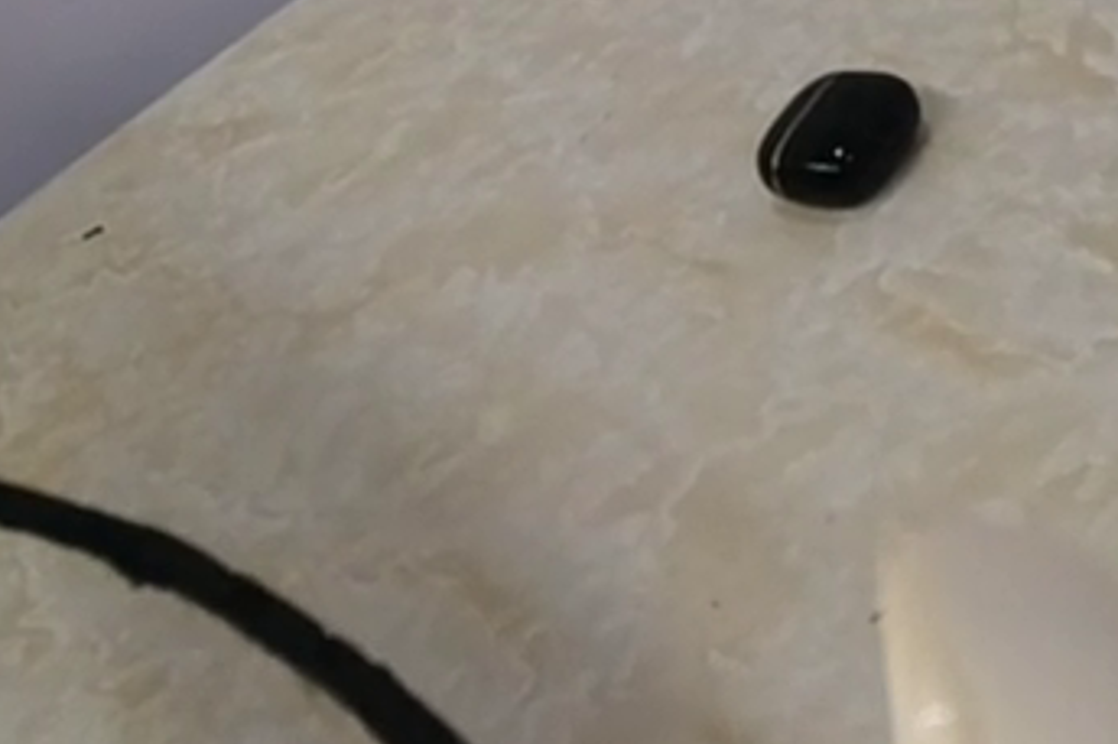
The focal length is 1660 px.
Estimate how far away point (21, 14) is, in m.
0.813
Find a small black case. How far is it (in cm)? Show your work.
Pixel: (840, 141)
Edge pixels: (765, 139), (918, 139)
Span in the image = 918 - 765 = 153 px
Actual span ~ 4.8 cm
Depth = focal length * actual span / span in the image = 1660 * 4.8 / 153 = 52.1 cm
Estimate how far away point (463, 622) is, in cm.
44.9
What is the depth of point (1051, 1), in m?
0.560
